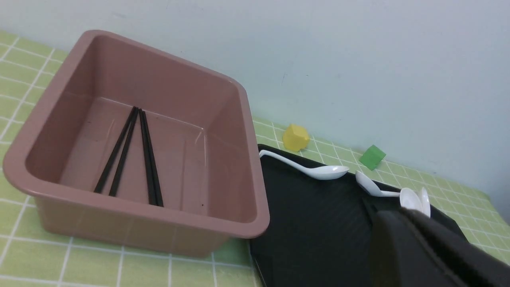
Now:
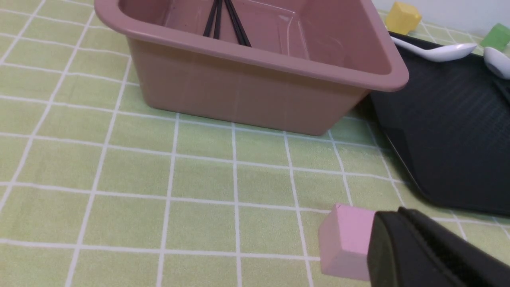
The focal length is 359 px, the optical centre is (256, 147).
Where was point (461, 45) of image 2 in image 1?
[337, 168]
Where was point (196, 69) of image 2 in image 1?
[89, 213]
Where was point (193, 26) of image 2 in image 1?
[102, 144]
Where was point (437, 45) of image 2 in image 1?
[320, 164]
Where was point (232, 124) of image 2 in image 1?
[122, 248]
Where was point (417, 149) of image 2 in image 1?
[285, 269]
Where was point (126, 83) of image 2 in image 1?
[27, 205]
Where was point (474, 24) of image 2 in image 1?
[356, 142]
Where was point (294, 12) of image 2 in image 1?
[202, 129]
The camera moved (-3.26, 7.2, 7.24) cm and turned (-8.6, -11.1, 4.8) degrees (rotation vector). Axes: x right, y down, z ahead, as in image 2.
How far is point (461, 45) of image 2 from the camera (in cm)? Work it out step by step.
In image 1: (337, 168)
Lens distortion: small
With the camera's turn undone = (337, 168) rotated by (8.6, 11.1, -4.8) degrees = (414, 103)
Shift in y = 103 - 45 = 58 px
Pixels from centre = 103 - 147 = -44 px
Depth = (focal length · move down - pixels from centre · move ahead) / shift = (359 · 7.2 - (-44) · 7.24) / 58 = (2584.8 - (-318.56)) / 58 = 2903.36 / 58 = 50.1 cm
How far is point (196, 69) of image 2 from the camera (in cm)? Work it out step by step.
In image 1: (89, 213)
Lens distortion: small
With the camera's turn undone = (89, 213) rotated by (8.6, 11.1, -4.8) degrees = (173, 166)
Shift in y = 166 - 69 = 97 px
Pixels from centre = 166 - 147 = 19 px
Depth = (focal length · move down - pixels from centre · move ahead) / shift = (359 · 7.2 - 19 · 7.24) / 97 = (2584.8 - 137.56) / 97 = 2447.24 / 97 = 25.2 cm
